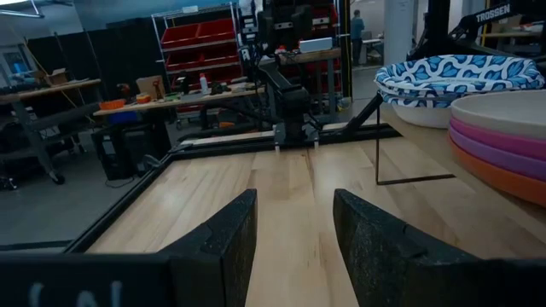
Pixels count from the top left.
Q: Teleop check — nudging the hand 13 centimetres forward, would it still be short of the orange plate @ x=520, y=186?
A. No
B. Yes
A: A
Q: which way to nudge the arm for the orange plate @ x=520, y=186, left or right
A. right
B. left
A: A
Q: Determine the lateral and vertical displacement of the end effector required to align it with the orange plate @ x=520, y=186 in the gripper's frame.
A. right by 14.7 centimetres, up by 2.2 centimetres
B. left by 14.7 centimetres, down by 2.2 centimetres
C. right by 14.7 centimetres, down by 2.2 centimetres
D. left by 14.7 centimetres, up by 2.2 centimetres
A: C
